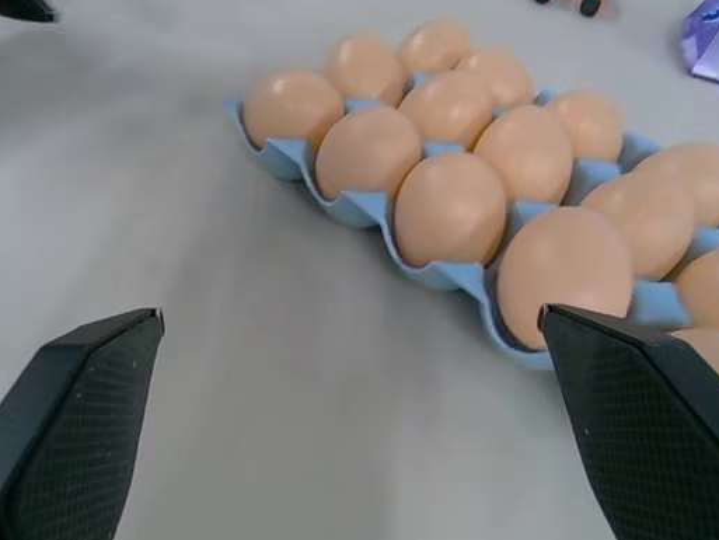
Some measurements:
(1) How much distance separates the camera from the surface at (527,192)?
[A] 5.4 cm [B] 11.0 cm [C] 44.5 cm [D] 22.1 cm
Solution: [D] 22.1 cm
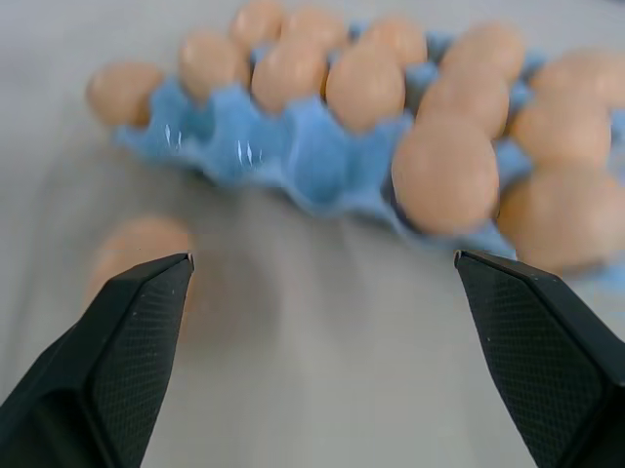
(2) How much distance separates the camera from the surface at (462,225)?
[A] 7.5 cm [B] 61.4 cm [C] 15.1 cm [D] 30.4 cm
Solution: [C] 15.1 cm
